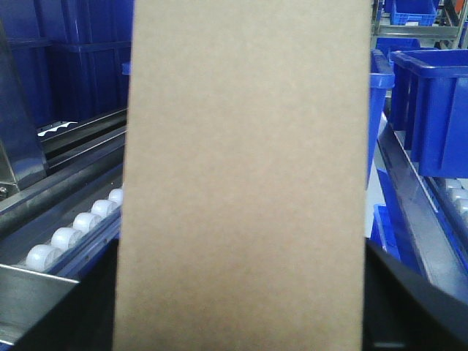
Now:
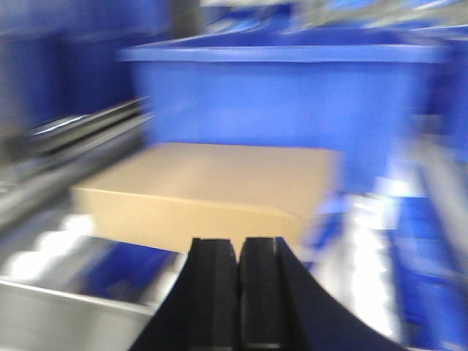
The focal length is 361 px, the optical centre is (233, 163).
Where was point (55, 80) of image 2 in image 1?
[54, 86]
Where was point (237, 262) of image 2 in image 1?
on the gripper
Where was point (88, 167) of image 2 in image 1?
[86, 170]
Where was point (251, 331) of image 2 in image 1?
on the gripper
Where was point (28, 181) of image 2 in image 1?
[33, 182]
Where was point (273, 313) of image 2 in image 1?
on the gripper
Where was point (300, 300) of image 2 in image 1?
on the gripper
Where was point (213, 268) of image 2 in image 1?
on the gripper
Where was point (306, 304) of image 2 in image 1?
on the gripper
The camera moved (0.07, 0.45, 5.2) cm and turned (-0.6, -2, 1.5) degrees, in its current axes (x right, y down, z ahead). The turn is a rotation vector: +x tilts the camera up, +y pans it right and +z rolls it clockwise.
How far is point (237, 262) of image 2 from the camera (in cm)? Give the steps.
In image 1: it moves with the camera, so can't triangulate
Estimated depth ≈ 10.1 cm
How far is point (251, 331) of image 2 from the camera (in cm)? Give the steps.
In image 1: it moves with the camera, so can't triangulate
Estimated depth ≈ 7.6 cm
